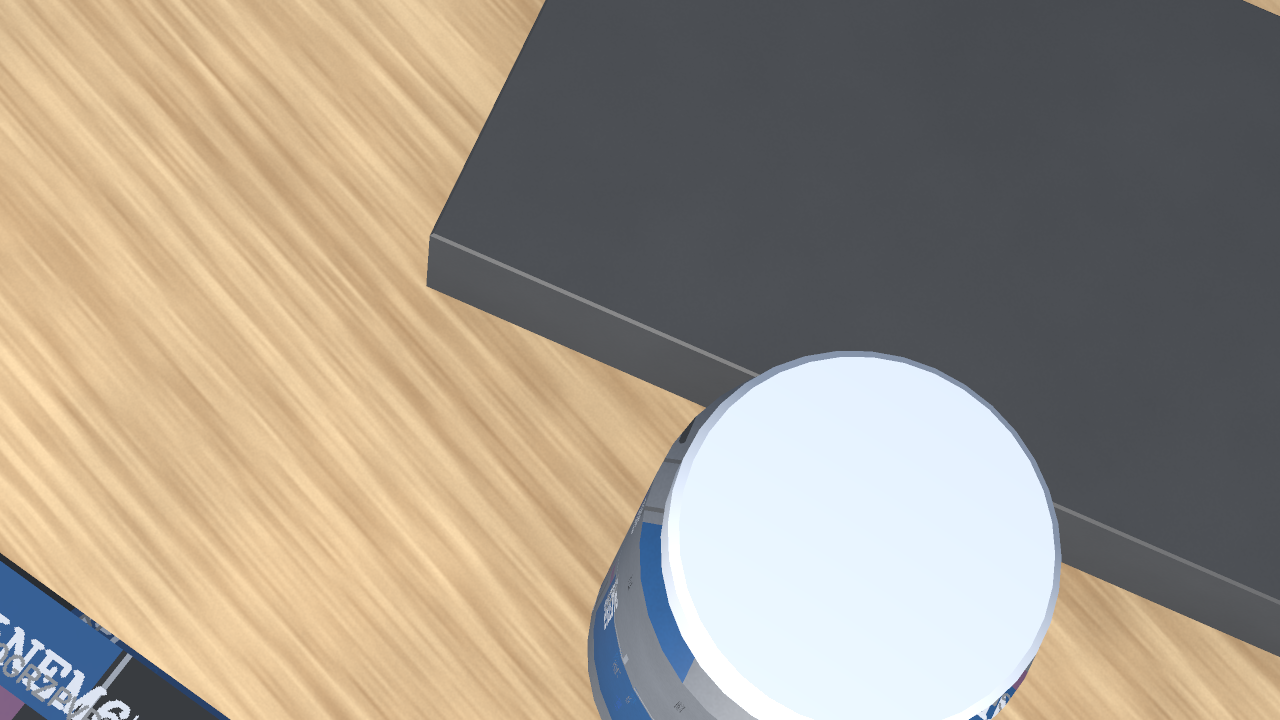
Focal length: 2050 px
(1) So is the jar seen at (x=831, y=556) further from the camera than 90 centimeters, would you say? Reply YES or NO.
Solution: NO
(2) distance from camera to point (x=726, y=360) (centimetres)? No need to be exact. Reply in plain English.
Solution: In this image, the depth of point (x=726, y=360) is roughly 53 centimeters.
(3) Can you see whether point (x=703, y=651) or point (x=1102, y=478) is farther from the camera? Reply in plain English.
Solution: When point (x=703, y=651) and point (x=1102, y=478) are compared by camera distance, the farther is point (x=1102, y=478).
(4) Identify whichever of point (x=1213, y=200) and point (x=628, y=698) lies farther from the camera. Reply in plain English.
Solution: Measured from the camera, the farther of point (x=1213, y=200) and point (x=628, y=698) is point (x=1213, y=200).
(5) If I'm looking through this camera, how far away is point (x=558, y=223) (centimetres)? No need to be exact. Reply in plain English.
Solution: The camera sees point (x=558, y=223) at a depth of 54 centimeters.
(6) what's the real distance point (x=558, y=223) to the jar seen at (x=831, y=556)
Answer in centimetres. No need to be exact. Reply in plain English.
Solution: The 3D distance between point (x=558, y=223) and the jar seen at (x=831, y=556) comes to 16 centimeters.
(7) distance from camera to point (x=283, y=529) (centimetres)? No need to be exact. Reply in plain English.
Solution: The z-distance from the camera to point (x=283, y=529) is 55 centimeters.
(8) Distance, point (x=628, y=698) to point (x=703, y=651) (centimetres)? No need to be exact. Reply in plain English.
Solution: Point (x=628, y=698) and point (x=703, y=651) sit about 8 centimeters from each other.
